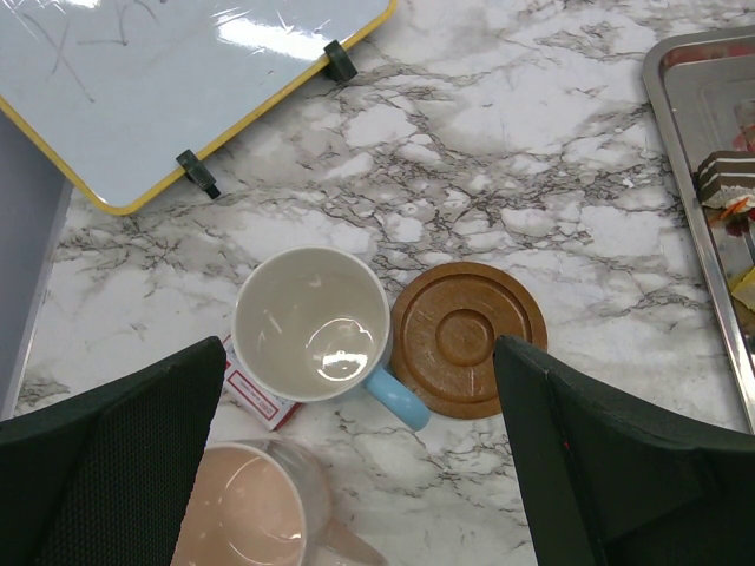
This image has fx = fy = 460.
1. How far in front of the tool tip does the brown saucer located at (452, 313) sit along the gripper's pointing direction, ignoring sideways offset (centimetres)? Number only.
12
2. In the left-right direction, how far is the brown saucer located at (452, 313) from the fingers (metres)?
0.06 to the right
